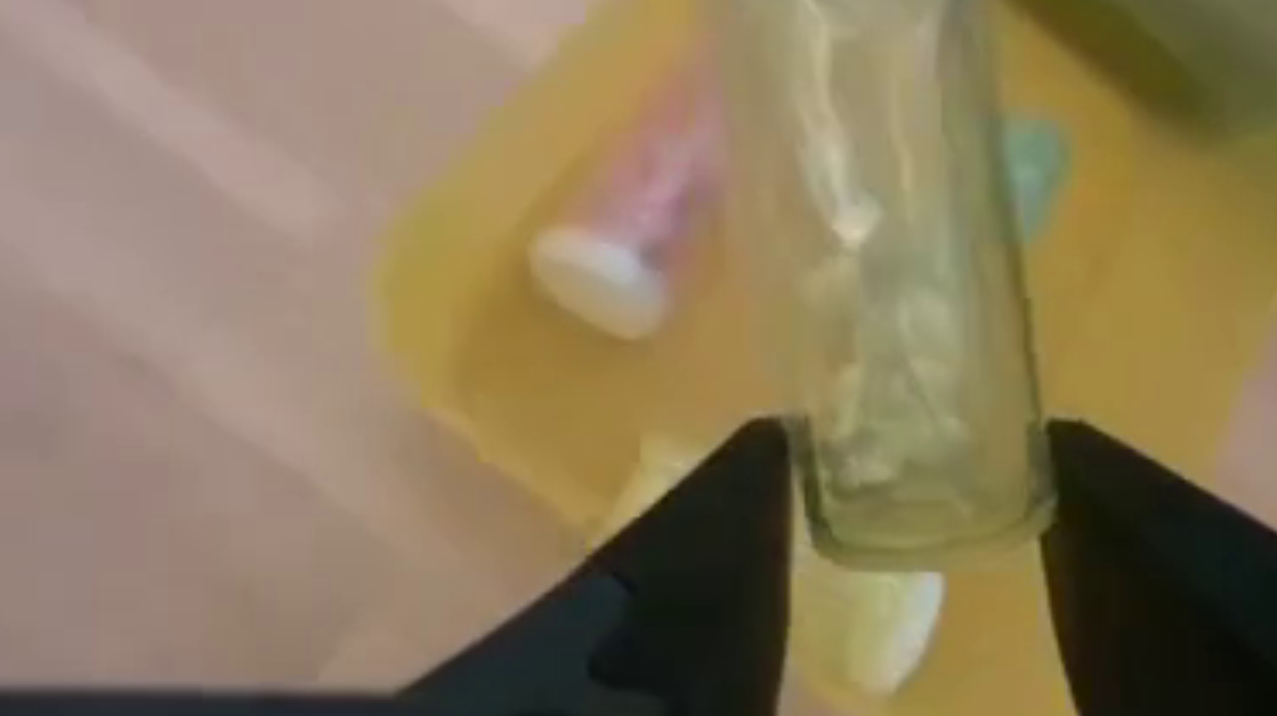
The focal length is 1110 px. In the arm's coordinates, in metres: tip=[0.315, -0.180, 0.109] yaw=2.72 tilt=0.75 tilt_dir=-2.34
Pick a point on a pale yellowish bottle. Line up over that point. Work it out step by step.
Pale yellowish bottle: pixel (857, 179)
Going straight down, the gripper lands at: (906, 498)
Gap right in the picture ≈ -0.011 m
Gap up in the picture ≈ 0.026 m
Picture right, in the arm's axes = (cos(yaw), sin(yaw)) = (cos(2.72), sin(2.72)) = (-0.912, 0.409)
Picture up, in the arm's axes = (-sin(yaw), cos(yaw)) = (-0.409, -0.912)
Move = gap right × picture right + gap up × picture up = -0.011 × (-0.912, 0.409) + 0.026 × (-0.409, -0.912) = (-0.001, -0.028) m
Target = tip + move = (0.315, -0.180) + (-0.001, -0.028) = (0.314, -0.208) m
Length of the move = √((-0.001)² + (-0.028)²) = 0.028 m
Lined up to begin with (within 0.02 m)? 0.028 ≥ 0.02, so no
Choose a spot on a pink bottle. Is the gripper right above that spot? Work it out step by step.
Pink bottle: pixel (638, 224)
Going straight down, the gripper lands at: (906, 498)
Gap right in the picture ≈ -0.015 m
Gap up in the picture ≈ 0.067 m
Picture right, in the arm's axes = (cos(yaw), sin(yaw)) = (cos(2.72), sin(2.72)) = (-0.912, 0.409)
Picture up, in the arm's axes = (-sin(yaw), cos(yaw)) = (-0.409, -0.912)
Move = gap right × picture right + gap up × picture up = -0.015 × (-0.912, 0.409) + 0.067 × (-0.409, -0.912) = (-0.014, -0.067) m
Target = tip + move = (0.315, -0.180) + (-0.014, -0.067) = (0.301, -0.247) m
Length of the move = √((-0.014)² + (-0.067)²) = 0.068 m
Lined up (within 0.02 m)? 0.068 ≥ 0.02, so no
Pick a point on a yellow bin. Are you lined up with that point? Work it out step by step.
Yellow bin: pixel (1217, 77)
Going straight down, the gripper lands at: (906, 498)
Gap right in the picture ≈ 0.125 m
Gap up in the picture ≈ 0.125 m
Picture right, in the arm's axes = (cos(yaw), sin(yaw)) = (cos(2.72), sin(2.72)) = (-0.912, 0.409)
Picture up, in the arm's axes = (-sin(yaw), cos(yaw)) = (-0.409, -0.912)
Move = gap right × picture right + gap up × picture up = 0.125 × (-0.912, 0.409) + 0.125 × (-0.409, -0.912) = (-0.165, -0.063) m
Target = tip + move = (0.315, -0.180) + (-0.165, -0.063) = (0.150, -0.243) m
Length of the move = √((-0.165)² + (-0.063)²) = 0.177 m
Lined up (within 0.02 m)? 0.177 ≥ 0.02, so no
